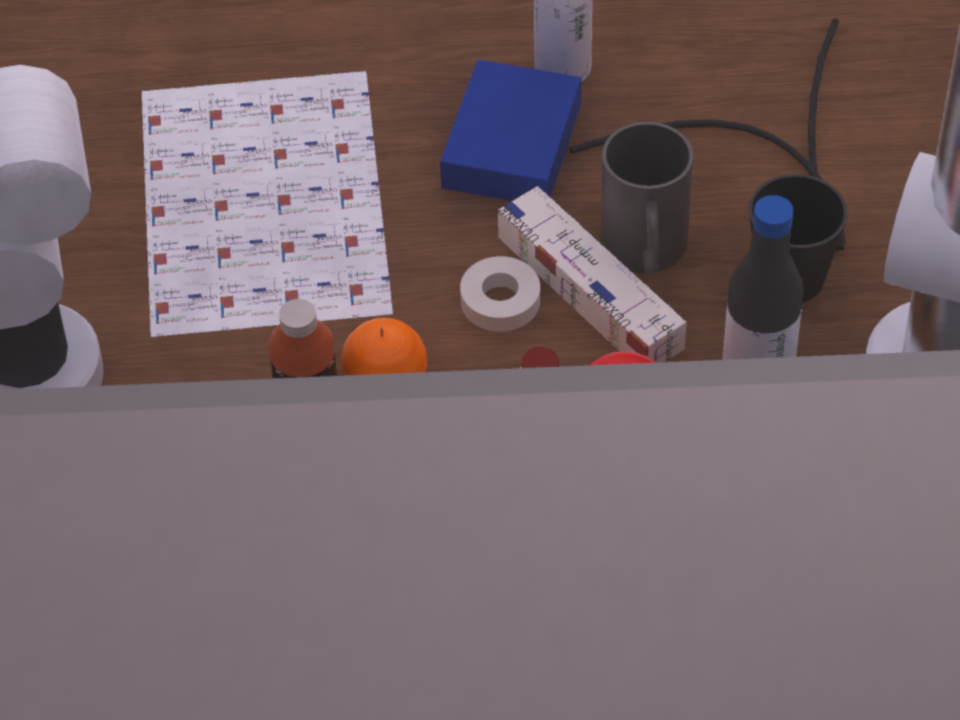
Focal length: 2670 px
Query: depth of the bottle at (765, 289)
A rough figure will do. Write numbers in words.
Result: Two hundred twelve centimetres.
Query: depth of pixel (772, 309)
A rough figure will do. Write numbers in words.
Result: Two hundred thirteen centimetres.
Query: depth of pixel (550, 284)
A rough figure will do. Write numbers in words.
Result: Two hundred thirty-three centimetres.
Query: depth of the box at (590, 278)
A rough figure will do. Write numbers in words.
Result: Two hundred twenty-nine centimetres.
